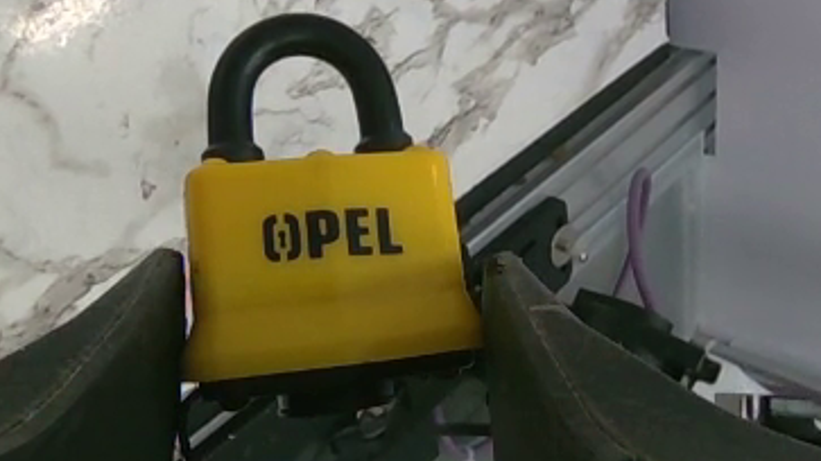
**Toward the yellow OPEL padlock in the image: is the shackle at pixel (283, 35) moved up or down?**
down

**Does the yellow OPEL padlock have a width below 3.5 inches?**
yes

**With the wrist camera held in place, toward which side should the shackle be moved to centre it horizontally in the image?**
right

